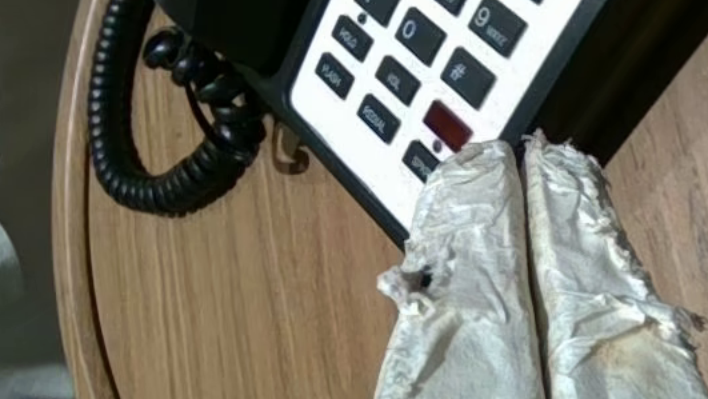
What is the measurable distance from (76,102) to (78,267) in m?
0.077

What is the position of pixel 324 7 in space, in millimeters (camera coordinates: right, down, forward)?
(-8, -57, 261)

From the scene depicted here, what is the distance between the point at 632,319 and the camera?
8.6cm

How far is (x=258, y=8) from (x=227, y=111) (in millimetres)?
40

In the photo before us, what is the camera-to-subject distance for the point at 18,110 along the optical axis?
2.016 feet

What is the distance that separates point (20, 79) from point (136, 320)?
11.94 inches

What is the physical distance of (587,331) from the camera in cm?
8.5

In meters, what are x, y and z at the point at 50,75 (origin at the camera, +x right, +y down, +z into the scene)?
(-0.209, -0.085, 0.623)

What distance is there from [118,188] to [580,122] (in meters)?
0.213

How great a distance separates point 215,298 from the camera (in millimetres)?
341

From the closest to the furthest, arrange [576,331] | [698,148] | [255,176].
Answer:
1. [576,331]
2. [698,148]
3. [255,176]

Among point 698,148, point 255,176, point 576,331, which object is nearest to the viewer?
point 576,331

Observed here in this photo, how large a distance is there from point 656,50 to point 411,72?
66 mm

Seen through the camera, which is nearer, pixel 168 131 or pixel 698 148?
pixel 698 148

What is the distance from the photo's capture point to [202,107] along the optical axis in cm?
31.2

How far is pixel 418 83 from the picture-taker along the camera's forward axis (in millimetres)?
233

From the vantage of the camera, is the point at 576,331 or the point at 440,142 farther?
the point at 440,142

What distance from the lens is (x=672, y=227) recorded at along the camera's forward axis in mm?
219

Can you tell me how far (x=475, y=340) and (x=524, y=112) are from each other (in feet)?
0.429

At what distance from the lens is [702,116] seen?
21.6 centimetres

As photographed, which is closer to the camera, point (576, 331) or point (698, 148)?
point (576, 331)

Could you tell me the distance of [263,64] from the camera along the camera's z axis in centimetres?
27.8

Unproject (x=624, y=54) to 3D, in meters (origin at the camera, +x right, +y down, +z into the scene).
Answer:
(0.067, -0.036, 0.207)
